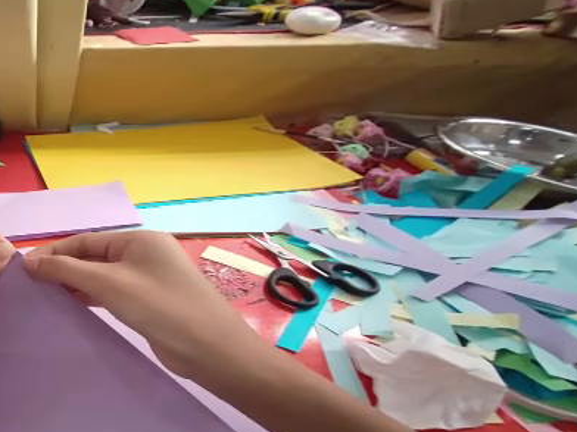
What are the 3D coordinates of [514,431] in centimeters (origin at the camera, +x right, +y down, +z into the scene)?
(12.0, 16.7, 34.5)

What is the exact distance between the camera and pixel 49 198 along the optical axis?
418mm

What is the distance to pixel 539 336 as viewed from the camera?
1.326 feet

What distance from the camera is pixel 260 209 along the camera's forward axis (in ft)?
1.650

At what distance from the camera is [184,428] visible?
0.230m

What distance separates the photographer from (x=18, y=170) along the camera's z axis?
466 millimetres

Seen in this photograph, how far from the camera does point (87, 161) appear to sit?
516mm

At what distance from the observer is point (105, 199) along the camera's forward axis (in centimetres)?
44.2

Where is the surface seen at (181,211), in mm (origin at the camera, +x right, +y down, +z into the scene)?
(-89, -10, 466)

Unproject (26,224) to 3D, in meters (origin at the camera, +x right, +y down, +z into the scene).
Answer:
(-0.208, 0.000, 0.374)

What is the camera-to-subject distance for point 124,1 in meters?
0.620

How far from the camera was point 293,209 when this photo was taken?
0.517m
